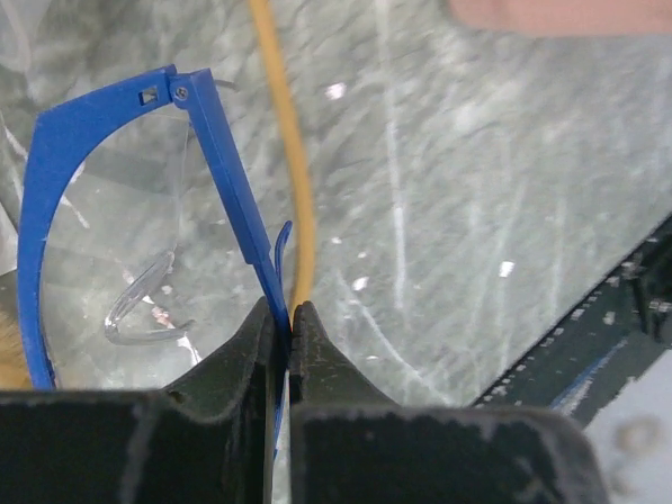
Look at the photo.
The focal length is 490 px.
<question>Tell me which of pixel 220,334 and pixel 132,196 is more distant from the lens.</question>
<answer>Pixel 220,334</answer>
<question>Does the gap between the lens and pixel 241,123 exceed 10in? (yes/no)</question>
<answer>No</answer>
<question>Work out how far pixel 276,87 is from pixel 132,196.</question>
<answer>2.9in</answer>
